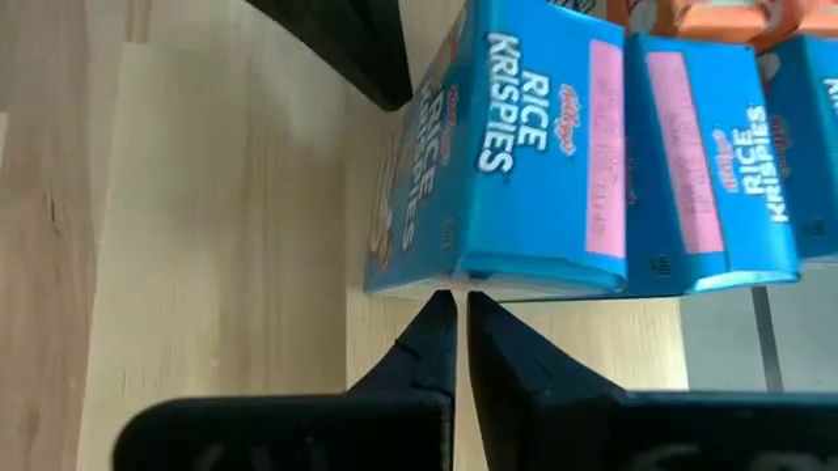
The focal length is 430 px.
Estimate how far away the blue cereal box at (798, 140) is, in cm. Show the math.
Actual size ≈ 6.8 cm
Edge pixels: (798, 37), (798, 251)
Size in pixels = 251 - 37 = 214 px
Depth = focal length · actual size / size in pixels = 430 · 6.8 / 214 = 13.7 cm
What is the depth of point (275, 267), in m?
0.235
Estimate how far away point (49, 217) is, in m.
0.208
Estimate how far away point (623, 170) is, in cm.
10.1
